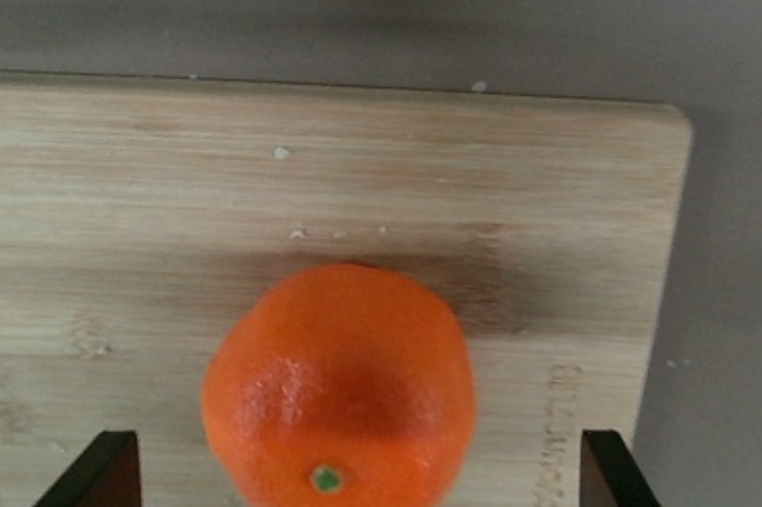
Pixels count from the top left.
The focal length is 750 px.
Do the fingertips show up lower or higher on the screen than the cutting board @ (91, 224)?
The fingertips are lower in the 2D image.
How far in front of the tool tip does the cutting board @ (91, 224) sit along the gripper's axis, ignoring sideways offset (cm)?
Still 6.1 cm.
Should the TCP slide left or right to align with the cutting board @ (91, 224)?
That's left.
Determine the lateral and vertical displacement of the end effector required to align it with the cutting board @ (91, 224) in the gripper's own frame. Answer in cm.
Go 8.4 cm left and 3.9 cm up.
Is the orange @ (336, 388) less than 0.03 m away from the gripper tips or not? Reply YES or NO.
YES
